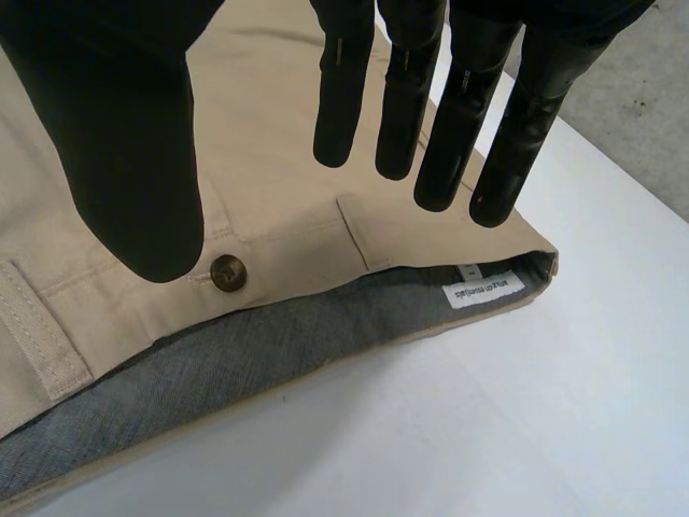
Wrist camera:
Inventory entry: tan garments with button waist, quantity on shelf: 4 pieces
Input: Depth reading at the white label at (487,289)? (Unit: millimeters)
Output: 281 millimeters
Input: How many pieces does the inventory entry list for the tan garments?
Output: 4 pieces
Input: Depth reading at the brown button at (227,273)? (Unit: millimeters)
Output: 194 millimeters
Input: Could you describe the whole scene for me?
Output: A tan garment with belt loops and a brown button at the waist lies on a smooth white surface, its waistband open enough to show a grey lining and a white label. Black fingers, likely belonging to the gripper, reach in from the top of the view. A patch of grey floor is visible in the upper right corner.
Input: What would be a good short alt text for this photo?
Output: Black gripper fingers above the waistband of a tan garment on a white table.
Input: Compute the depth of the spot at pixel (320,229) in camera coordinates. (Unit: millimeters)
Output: 232 millimeters
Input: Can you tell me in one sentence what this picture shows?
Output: A black robotic or gripper hand reaches over a tan garment with a buttoned waistband lying on a white surface.
